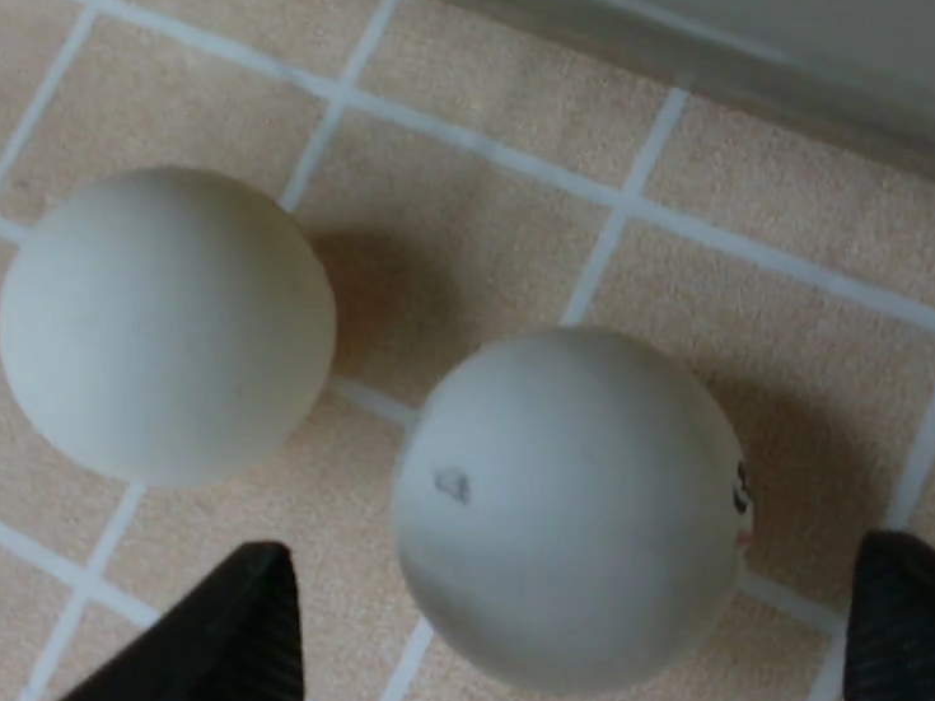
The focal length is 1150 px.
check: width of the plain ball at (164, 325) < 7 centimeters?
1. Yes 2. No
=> 1.
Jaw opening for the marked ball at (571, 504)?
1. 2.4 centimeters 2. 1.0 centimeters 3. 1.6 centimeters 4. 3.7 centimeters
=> 4.
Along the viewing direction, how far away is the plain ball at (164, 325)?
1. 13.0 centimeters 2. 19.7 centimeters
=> 1.
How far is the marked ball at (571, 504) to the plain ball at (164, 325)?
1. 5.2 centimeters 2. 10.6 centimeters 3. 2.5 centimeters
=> 1.
